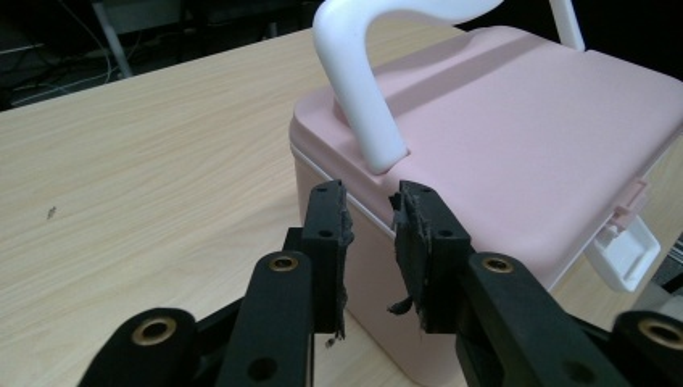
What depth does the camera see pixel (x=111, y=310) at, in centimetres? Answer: Maybe 26.0 cm.
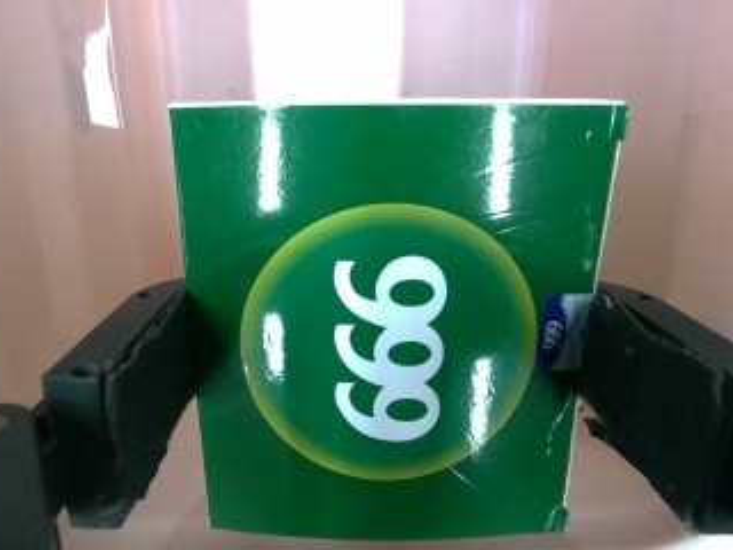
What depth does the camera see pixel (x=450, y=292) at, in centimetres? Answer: Maybe 8.8 cm.
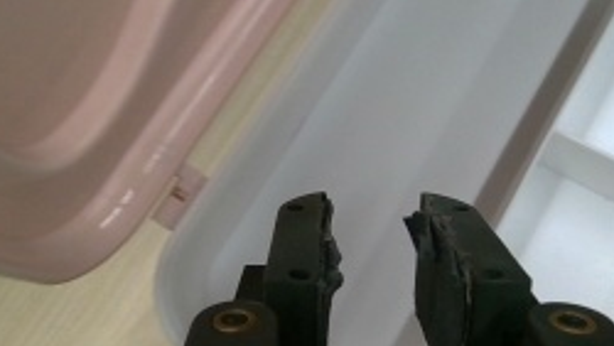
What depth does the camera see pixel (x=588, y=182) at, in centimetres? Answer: Maybe 16.4 cm.
